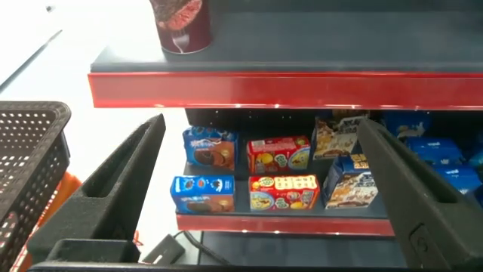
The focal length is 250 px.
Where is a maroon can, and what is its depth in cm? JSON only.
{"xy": [182, 15], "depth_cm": 26.8}
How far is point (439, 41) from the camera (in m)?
0.303
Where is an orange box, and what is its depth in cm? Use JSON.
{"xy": [282, 192], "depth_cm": 54.2}
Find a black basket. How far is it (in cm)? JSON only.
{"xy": [29, 129], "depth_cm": 35.7}
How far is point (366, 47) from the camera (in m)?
0.299
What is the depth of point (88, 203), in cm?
7.6
